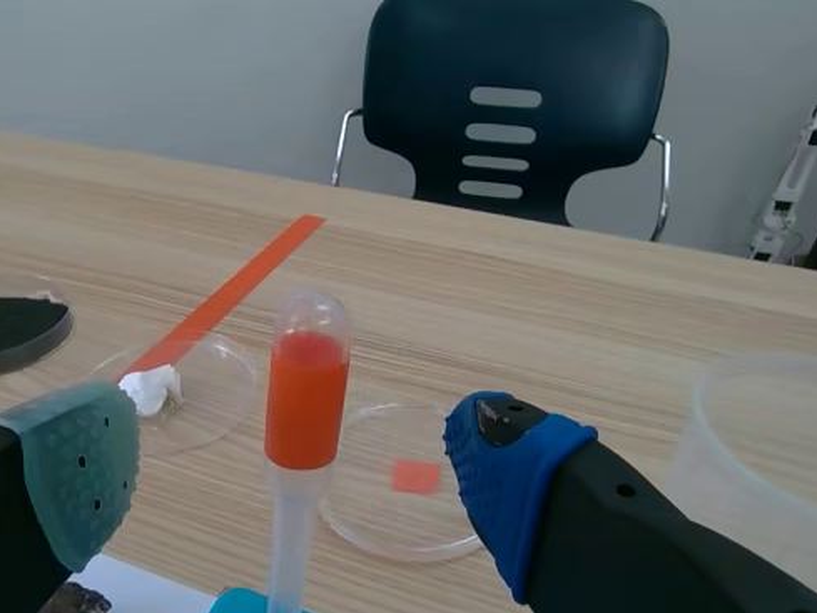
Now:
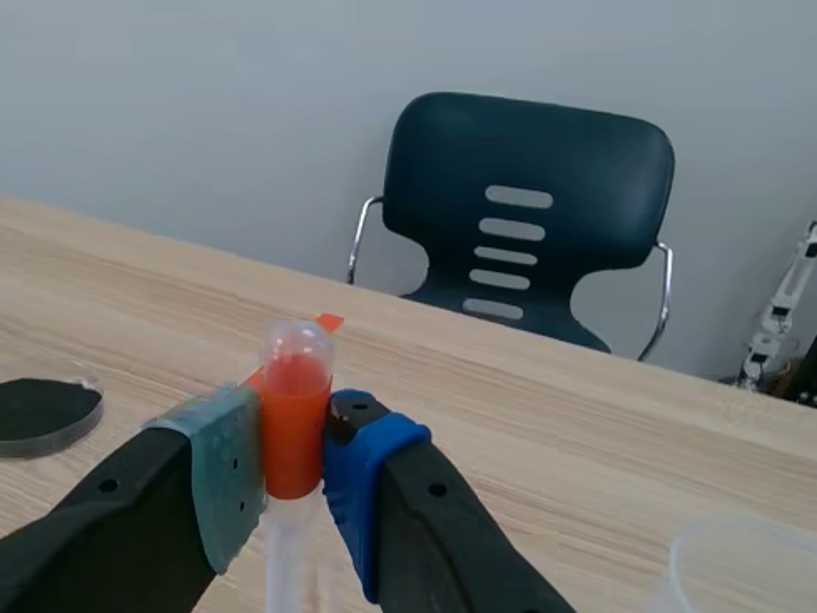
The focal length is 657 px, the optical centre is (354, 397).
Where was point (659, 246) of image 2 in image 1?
[656, 138]
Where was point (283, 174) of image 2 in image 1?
[256, 95]
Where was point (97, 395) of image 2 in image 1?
[64, 308]
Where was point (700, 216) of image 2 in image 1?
[697, 110]
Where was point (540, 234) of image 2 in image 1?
[531, 137]
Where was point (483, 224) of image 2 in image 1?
[470, 130]
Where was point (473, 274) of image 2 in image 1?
[463, 186]
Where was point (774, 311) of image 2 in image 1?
[776, 206]
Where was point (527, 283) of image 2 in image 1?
[519, 191]
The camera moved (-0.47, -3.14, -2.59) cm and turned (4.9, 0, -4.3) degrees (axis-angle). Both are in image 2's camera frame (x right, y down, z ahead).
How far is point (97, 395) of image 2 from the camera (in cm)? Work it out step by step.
Match in image 1: (64, 308)
Lens distortion: small
With the camera's turn undone = (64, 308) rotated by (-4.9, 0, 4.3) degrees = (72, 343)
Parallax in y = 343 - 395 = -52 px
Pixels from centre = 343 - 397 = -54 px
Depth = (focal length * move down - pixels from centre * move ahead) / parallax = (657 * (-3.14) - (-54) * (-2.59)) / (-52) = (-2062.98 - 139.86) / (-52) = -2202.84 / (-52) = 42.4 cm
